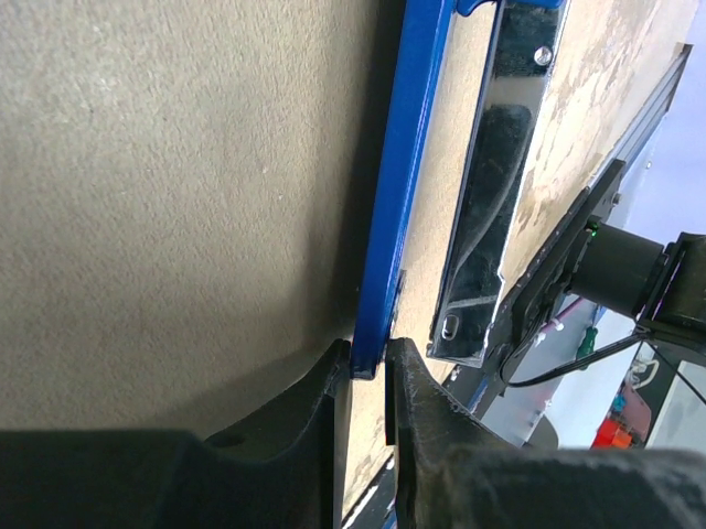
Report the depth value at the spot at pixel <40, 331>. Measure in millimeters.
I'd say 79 mm.

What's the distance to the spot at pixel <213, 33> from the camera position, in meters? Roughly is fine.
Depth: 0.08 m.

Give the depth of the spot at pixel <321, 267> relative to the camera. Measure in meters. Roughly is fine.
It's about 0.13 m away.

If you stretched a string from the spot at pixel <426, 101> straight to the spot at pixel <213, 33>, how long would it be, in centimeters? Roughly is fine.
It comes to 5 cm.

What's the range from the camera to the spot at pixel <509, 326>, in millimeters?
Depth: 331 mm.

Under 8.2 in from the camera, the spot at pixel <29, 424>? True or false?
True.

